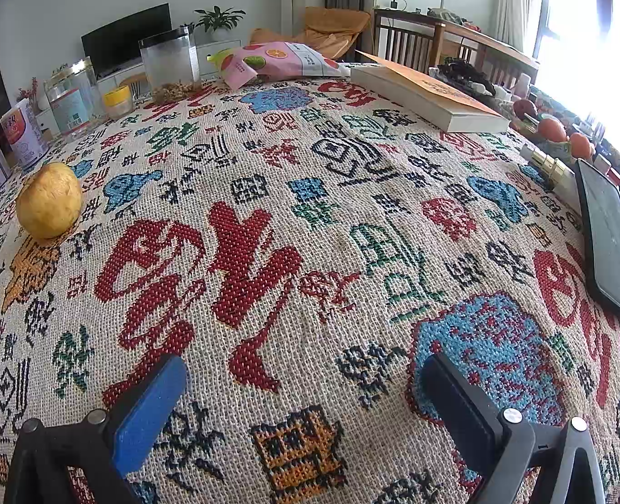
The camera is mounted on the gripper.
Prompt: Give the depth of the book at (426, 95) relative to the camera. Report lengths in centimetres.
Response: I'd say 27.4 centimetres.

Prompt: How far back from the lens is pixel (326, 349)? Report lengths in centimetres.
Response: Somewhere near 11.3 centimetres.

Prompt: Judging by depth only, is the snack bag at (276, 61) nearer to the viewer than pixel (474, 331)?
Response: no

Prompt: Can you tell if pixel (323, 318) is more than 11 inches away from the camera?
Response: no

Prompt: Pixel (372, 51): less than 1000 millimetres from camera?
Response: no

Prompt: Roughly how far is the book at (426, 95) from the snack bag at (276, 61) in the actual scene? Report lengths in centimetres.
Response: It comes to 21.4 centimetres.

